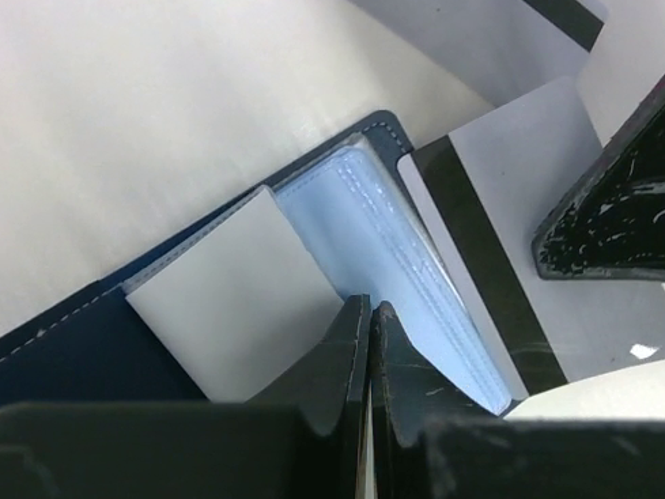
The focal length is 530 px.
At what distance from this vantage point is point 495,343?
16.4cm

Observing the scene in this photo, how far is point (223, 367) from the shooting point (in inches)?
5.16

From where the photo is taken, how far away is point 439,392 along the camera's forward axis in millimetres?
83

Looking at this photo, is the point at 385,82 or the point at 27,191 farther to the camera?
the point at 385,82

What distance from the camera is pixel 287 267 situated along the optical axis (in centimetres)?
13.7

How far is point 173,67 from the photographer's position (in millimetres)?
147

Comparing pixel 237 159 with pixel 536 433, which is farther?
pixel 237 159

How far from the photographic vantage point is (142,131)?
0.146 m

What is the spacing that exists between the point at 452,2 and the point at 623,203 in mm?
84

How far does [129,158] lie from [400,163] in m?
0.076

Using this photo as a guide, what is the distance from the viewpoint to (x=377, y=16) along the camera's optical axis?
0.524 feet

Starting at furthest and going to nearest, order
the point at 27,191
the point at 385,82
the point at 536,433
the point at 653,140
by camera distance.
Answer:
the point at 385,82 > the point at 27,191 > the point at 653,140 > the point at 536,433

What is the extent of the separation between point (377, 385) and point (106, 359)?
7.2cm

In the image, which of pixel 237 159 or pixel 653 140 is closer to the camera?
pixel 653 140

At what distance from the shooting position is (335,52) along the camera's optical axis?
6.19 inches

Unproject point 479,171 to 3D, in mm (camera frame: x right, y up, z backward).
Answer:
(42, 22, -151)

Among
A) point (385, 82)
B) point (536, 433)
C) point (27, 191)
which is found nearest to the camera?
point (536, 433)

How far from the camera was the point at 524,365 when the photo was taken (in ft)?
0.534

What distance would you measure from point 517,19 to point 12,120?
0.152 meters

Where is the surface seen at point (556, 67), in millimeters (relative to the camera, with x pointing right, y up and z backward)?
(76, 62, -174)

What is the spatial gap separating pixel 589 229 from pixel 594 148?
0.93 inches

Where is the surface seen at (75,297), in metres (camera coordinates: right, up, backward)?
(-0.066, -0.012, -0.141)

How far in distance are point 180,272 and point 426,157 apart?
77mm
